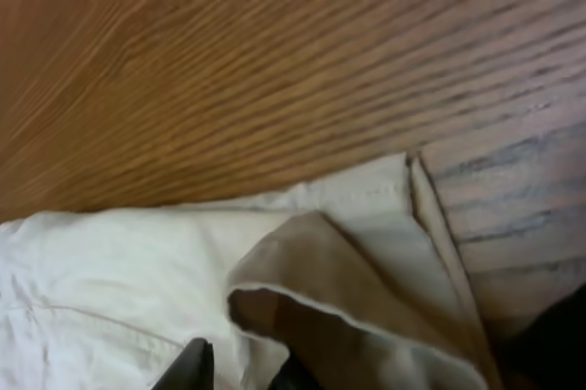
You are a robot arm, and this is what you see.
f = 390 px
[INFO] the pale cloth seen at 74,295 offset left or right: left by 0.09 m
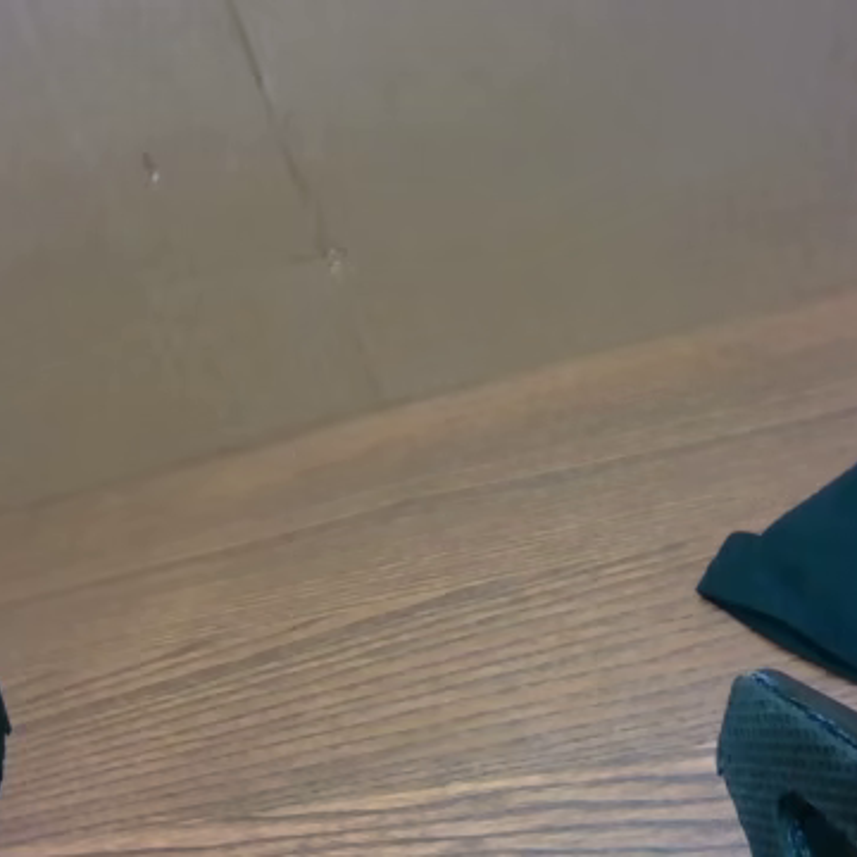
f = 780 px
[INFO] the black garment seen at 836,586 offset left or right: right by 0.20 m
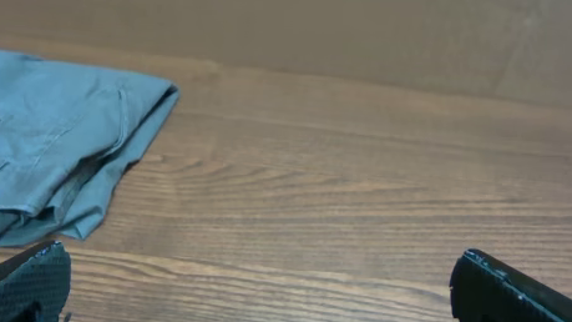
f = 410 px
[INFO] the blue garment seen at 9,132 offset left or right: left by 0.22 m
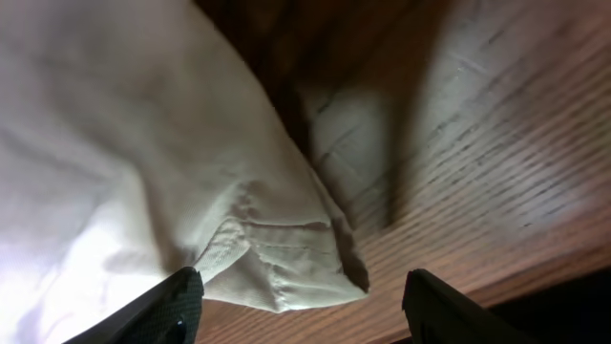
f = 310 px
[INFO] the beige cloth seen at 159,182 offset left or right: left by 0.04 m
